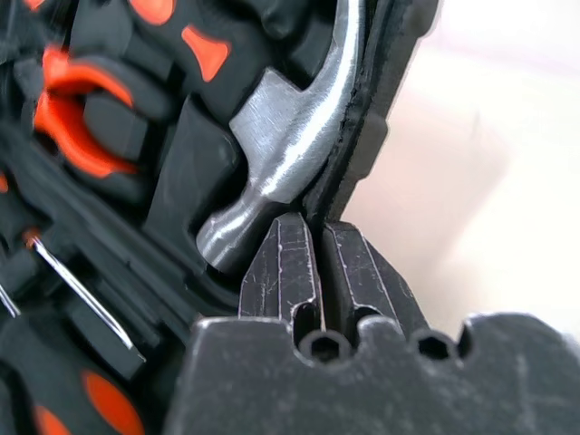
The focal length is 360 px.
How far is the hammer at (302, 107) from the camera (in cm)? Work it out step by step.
True span ≈ 7.0 cm
Endpoints: (200, 254), (365, 18)
Span in pixels = √((365 − 200)² + (254 − 18)²) = 288 px
Distance from the camera = focal length × true span / span in pixels = 360 × 7.0 / 288 = 8.8 cm
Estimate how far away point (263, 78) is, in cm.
9.3
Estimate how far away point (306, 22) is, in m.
0.087
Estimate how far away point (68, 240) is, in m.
0.122
